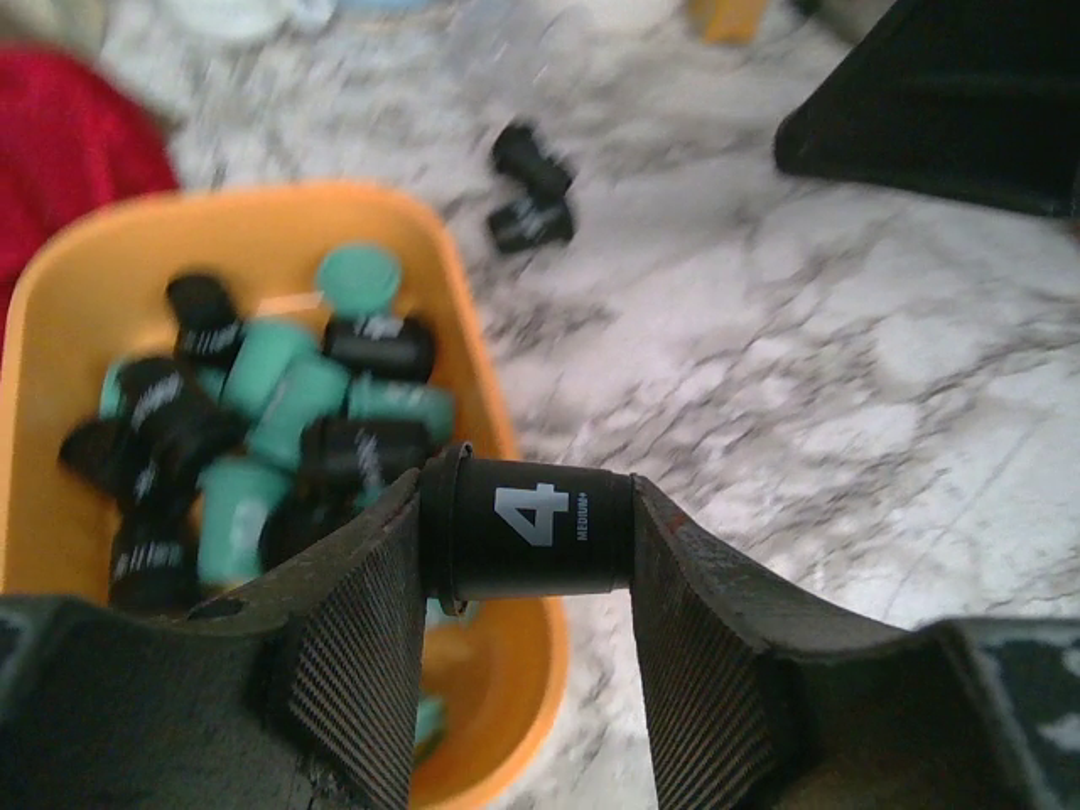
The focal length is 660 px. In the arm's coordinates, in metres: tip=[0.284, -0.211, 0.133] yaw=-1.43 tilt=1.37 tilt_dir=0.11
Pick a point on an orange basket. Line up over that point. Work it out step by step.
Orange basket: at (88, 307)
Going straight down, the gripper lands at: (511, 486)
Offset right in the picture ≈ -0.158 m
Offset up in the picture ≈ 0.098 m
Picture right, in the arm's axes = (cos(yaw), sin(yaw)) = (cos(-1.43), sin(-1.43)) = (0.140, -0.990)
Picture up, in the arm's axes = (-sin(yaw), cos(yaw)) = (0.990, 0.140)
Move = offset right × picture right + offset up × picture up = -0.158 × (0.140, -0.990) + 0.098 × (0.990, 0.140) = (0.075, 0.170) m
New position = tip + move = (0.284, -0.211) + (0.075, 0.170) = (0.359, -0.041) m
Length of the move = √(0.075² + 0.170²) = 0.186 m
Lined up before moving (within 0.02 m)? 0.186 ≥ 0.02, so no
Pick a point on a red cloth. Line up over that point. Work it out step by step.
Red cloth: at (80, 147)
Going straight down, the gripper lands at: (511, 486)
Offset right in the picture ≈ -0.207 m
Offset up in the picture ≈ 0.209 m
Picture right, in the arm's axes = (cos(yaw), sin(yaw)) = (cos(-1.43), sin(-1.43)) = (0.140, -0.990)
Picture up, in the arm's axes = (-sin(yaw), cos(yaw)) = (0.990, 0.140)
Move = offset right × picture right + offset up × picture up = -0.207 × (0.140, -0.990) + 0.209 × (0.990, 0.140) = (0.178, 0.234) m
New position = tip + move = (0.284, -0.211) + (0.178, 0.234) = (0.462, 0.023) m
Length of the move = √(0.178² + 0.234²) = 0.294 m
Lined up before moving (within 0.02 m)? 0.294 ≥ 0.02, so no
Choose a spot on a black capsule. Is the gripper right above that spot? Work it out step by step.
Black capsule: at (388, 346)
Going straight down, the gripper lands at: (511, 486)
Offset right in the picture ≈ -0.045 m
Offset up in the picture ≈ 0.099 m
Picture right, in the arm's axes = (cos(yaw), sin(yaw)) = (cos(-1.43), sin(-1.43)) = (0.140, -0.990)
Picture up, in the arm's axes = (-sin(yaw), cos(yaw)) = (0.990, 0.140)
Move = offset right × picture right + offset up × picture up = -0.045 × (0.140, -0.990) + 0.099 × (0.990, 0.140) = (0.092, 0.058) m
New position = tip + move = (0.284, -0.211) + (0.092, 0.058) = (0.376, -0.153) m
Length of the move = √(0.092² + 0.058²) = 0.109 m
Lined up (within 0.02 m)? 0.109 ≥ 0.02, so no
